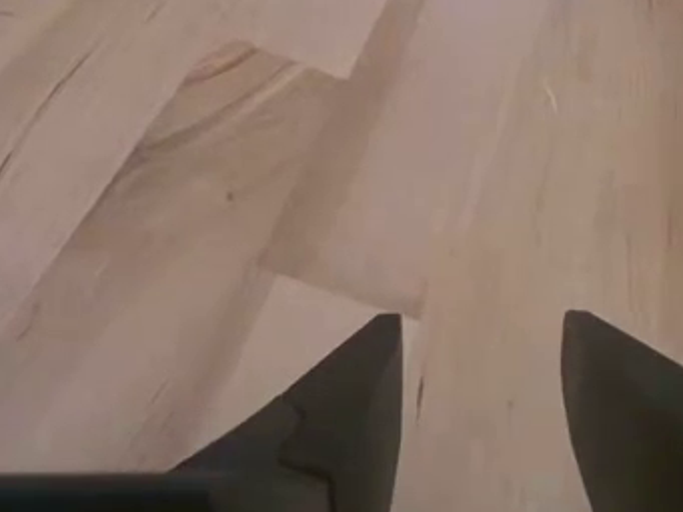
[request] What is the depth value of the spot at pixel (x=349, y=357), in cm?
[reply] 8.7 cm
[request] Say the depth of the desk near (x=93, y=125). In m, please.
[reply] 0.196 m
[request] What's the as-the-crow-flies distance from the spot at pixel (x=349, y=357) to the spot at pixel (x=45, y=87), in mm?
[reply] 157 mm
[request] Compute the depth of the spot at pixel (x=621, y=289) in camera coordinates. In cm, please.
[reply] 19.3 cm
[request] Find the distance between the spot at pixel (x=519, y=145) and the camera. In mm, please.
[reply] 218 mm
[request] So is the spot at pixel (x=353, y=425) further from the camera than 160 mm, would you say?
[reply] No
